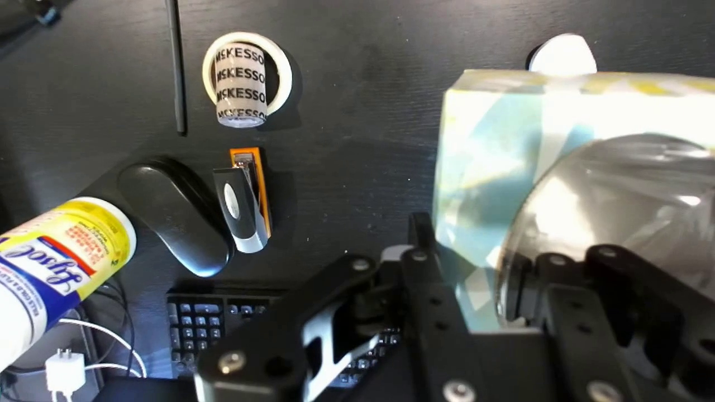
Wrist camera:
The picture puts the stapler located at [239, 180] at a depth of 43.7 cm.
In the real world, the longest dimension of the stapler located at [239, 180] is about 12.8 cm.
